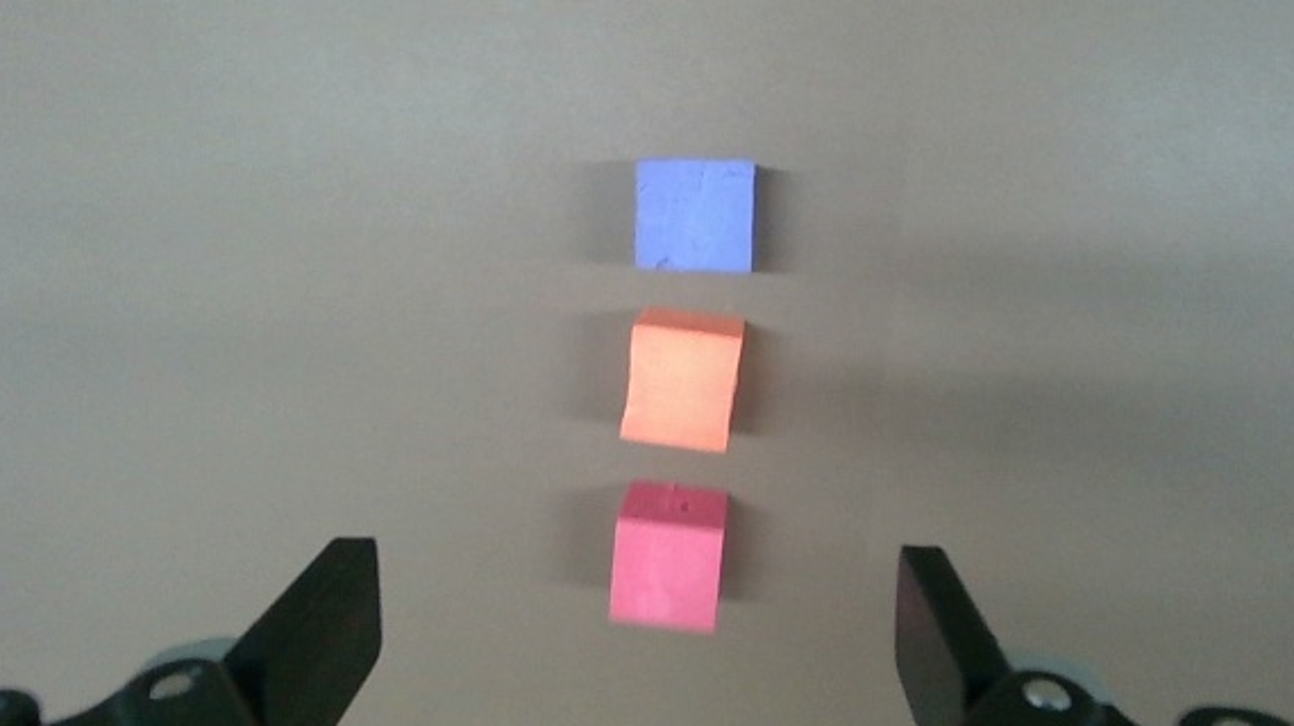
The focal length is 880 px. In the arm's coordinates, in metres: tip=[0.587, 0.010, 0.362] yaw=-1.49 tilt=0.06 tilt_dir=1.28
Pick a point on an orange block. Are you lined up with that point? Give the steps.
Orange block: at (684, 350)
Going straight down, the gripper lands at: (711, 342)
Gap right in the picture: about -0.014 m
Gap up in the picture: about -0.004 m
Picture right, in the arm's axes = (cos(yaw), sin(yaw)) = (cos(-1.49), sin(-1.49)) = (0.081, -0.997)
Picture up, in the arm's axes = (-sin(yaw), cos(yaw)) = (0.997, 0.081)
Move = gap right * picture right + gap up * picture up = -0.014 * (0.081, -0.997) + (-0.004) * (0.997, 0.081) = (-0.005, 0.014) m
Goal = tip + move = (0.587, 0.010) + (-0.005, 0.014) = (0.582, 0.024) m
Length of the move = sqrt((-0.005)^2 + 0.014^2) = 0.015 m
Lined up (within 0.02 m)? 0.015 < 0.02, so yes
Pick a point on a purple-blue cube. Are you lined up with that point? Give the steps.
Purple-blue cube: at (695, 203)
Going straight down, the gripper lands at: (711, 342)
Gap right in the picture: about -0.006 m
Gap up in the picture: about 0.074 m
Picture right, in the arm's axes = (cos(yaw), sin(yaw)) = (cos(-1.49), sin(-1.49)) = (0.081, -0.997)
Picture up, in the arm's axes = (-sin(yaw), cos(yaw)) = (0.997, 0.081)
Move = gap right * picture right + gap up * picture up = -0.006 * (0.081, -0.997) + 0.074 * (0.997, 0.081) = (0.073, 0.012) m
Goal = tip + move = (0.587, 0.010) + (0.073, 0.012) = (0.660, 0.022) m
Length of the move = sqrt(0.073^2 + 0.012^2) = 0.074 m
Lined up (within 0.02 m)? 0.074 >= 0.02, so no
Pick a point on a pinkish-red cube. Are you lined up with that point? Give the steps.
Pinkish-red cube: at (670, 525)
Going straight down, the gripper lands at: (711, 342)
Gap right in the picture: about -0.024 m
Gap up in the picture: about -0.102 m
Picture right, in the arm's axes = (cos(yaw), sin(yaw)) = (cos(-1.49), sin(-1.49)) = (0.081, -0.997)
Picture up, in the arm's axes = (-sin(yaw), cos(yaw)) = (0.997, 0.081)
Move = gap right * picture right + gap up * picture up = -0.024 * (0.081, -0.997) + (-0.102) * (0.997, 0.081) = (-0.104, 0.016) m
Goal = tip + move = (0.587, 0.010) + (-0.104, 0.016) = (0.483, 0.026) m
Length of the move = sqrt((-0.104)^2 + 0.016^2) = 0.105 m
Lined up (within 0.02 m)? 0.105 >= 0.02, so no
